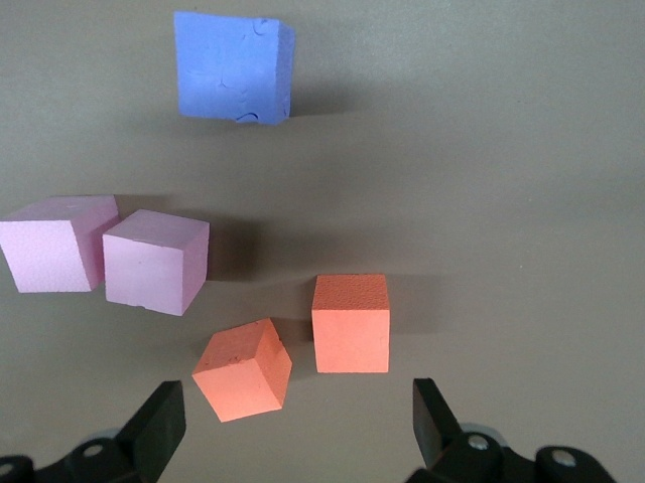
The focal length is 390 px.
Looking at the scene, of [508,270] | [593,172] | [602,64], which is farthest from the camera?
[508,270]

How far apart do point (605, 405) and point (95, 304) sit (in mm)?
519

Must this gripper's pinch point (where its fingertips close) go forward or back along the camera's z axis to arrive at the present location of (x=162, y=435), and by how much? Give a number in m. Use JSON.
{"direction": "back", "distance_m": 0.035}

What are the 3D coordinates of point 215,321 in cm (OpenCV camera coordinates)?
(-10.7, 7.7, 38.0)

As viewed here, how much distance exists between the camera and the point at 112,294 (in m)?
0.304

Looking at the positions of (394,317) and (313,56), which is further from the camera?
(394,317)

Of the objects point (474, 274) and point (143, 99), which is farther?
point (474, 274)

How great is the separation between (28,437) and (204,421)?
0.740 feet

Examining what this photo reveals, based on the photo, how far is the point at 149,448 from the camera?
0.120m

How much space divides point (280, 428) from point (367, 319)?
0.716 feet

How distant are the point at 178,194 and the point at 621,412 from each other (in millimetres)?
478

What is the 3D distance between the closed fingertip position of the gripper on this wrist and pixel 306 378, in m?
0.251

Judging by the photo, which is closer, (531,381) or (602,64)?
(602,64)

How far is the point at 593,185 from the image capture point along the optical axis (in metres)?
0.303

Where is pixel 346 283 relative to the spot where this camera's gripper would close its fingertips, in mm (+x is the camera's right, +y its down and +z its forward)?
(29, -25, 171)

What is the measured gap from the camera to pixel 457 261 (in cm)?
33.7

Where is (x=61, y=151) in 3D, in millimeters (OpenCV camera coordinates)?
(-218, -76, 321)

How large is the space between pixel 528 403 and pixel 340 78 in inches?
14.30

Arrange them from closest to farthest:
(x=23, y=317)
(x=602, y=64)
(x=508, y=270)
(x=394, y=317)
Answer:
(x=602, y=64) → (x=508, y=270) → (x=394, y=317) → (x=23, y=317)

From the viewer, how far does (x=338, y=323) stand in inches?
11.82

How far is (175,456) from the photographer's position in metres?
0.465

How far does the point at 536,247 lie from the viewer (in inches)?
12.86

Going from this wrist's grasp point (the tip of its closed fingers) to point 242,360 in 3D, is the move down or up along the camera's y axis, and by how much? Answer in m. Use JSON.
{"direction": "down", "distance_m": 0.039}

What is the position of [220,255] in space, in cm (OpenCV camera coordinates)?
(-9.3, 1.1, 35.0)

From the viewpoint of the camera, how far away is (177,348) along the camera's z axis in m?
0.397

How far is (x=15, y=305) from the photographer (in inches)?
15.30

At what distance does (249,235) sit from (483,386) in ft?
0.907
